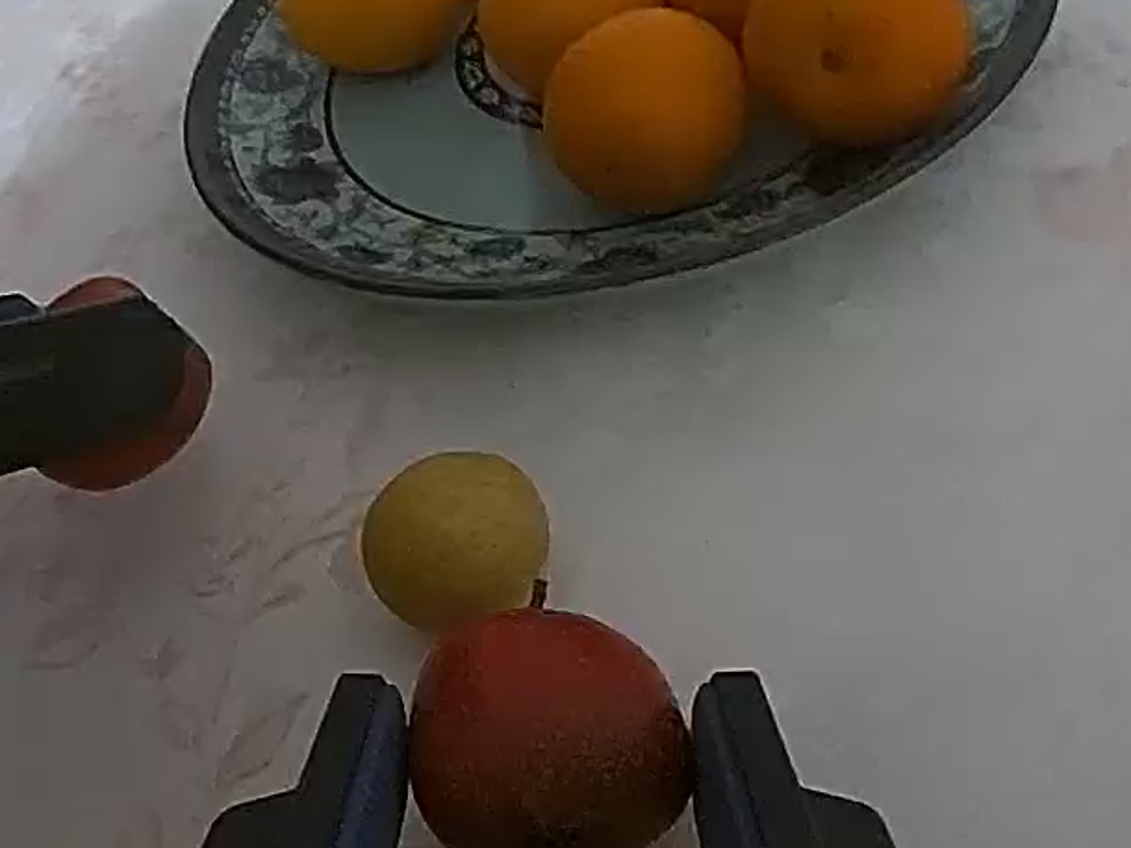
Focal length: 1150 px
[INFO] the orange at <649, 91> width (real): 1.2 inches
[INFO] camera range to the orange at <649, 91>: 6.6 inches
